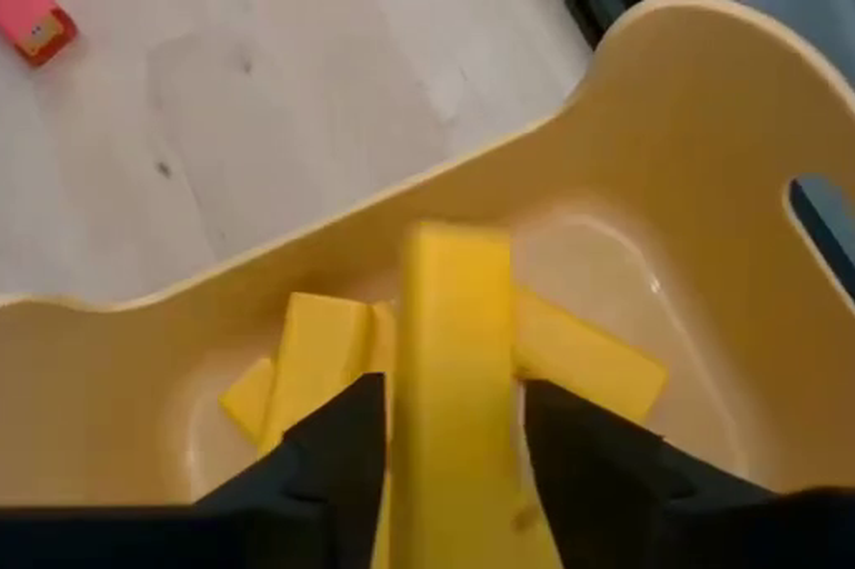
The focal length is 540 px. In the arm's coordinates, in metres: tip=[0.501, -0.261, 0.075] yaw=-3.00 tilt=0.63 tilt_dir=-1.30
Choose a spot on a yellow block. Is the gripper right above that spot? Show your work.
Yellow block: pixel (324, 334)
Going straight down, the gripper lands at: (458, 396)
Offset right in the image: about -0.038 m
Offset up in the image: about 0.022 m
Image right, in the arm's axes = (cos(yaw), sin(yaw)) = (cos(-3.00), sin(-3.00)) = (-0.990, -0.141)
Image up, in the arm's axes = (-sin(yaw), cos(yaw)) = (0.141, -0.990)
Move = offset right * image right + offset up * image up = -0.038 * (-0.990, -0.141) + 0.022 * (0.141, -0.990) = (0.041, -0.016) m
New position = tip + move = (0.501, -0.261) + (0.041, -0.016) = (0.542, -0.277) m
Length of the move = sqrt(0.041^2 + (-0.016)^2) = 0.044 m
Lined up (within 0.02 m)? 0.044 >= 0.02, so no
